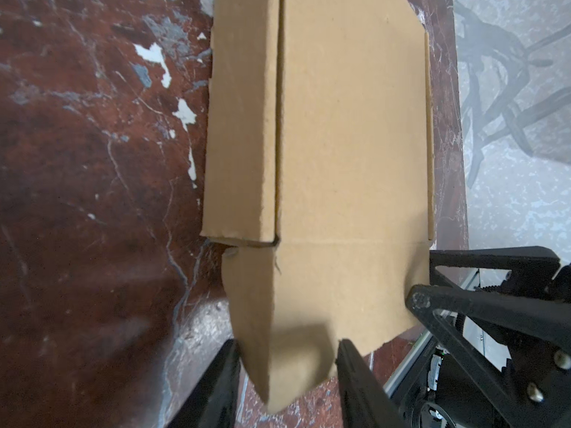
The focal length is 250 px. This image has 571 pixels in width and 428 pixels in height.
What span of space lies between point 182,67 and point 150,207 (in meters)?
0.06

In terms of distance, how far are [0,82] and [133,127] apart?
0.04m

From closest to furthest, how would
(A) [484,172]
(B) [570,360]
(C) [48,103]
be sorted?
(C) [48,103] < (B) [570,360] < (A) [484,172]

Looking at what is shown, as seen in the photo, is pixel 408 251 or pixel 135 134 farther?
pixel 408 251

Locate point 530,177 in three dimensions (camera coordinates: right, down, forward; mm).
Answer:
(439, -61, 436)

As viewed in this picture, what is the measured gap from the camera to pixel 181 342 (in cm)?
11.2

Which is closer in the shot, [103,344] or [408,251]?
[103,344]

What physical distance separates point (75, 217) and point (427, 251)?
19.4cm

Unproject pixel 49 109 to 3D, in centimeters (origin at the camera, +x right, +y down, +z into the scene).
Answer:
(-7.9, -3.3, 8.5)

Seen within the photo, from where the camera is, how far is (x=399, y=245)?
0.14 metres

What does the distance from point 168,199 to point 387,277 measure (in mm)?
113

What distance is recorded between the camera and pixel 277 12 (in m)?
0.09

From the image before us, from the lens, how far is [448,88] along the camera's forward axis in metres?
0.41

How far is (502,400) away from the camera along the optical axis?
123 mm

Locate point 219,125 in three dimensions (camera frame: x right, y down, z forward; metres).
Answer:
(-0.028, -0.036, 0.108)

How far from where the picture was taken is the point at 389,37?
14.4 cm

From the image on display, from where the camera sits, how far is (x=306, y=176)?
0.302 feet

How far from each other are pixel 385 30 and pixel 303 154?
0.10 m

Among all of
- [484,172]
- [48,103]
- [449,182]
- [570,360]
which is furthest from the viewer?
[484,172]

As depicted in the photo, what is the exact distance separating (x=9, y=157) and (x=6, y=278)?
0.115 ft

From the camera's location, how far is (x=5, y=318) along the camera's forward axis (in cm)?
7.8

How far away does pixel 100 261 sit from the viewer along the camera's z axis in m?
0.09

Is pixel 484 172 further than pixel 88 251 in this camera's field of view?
Yes
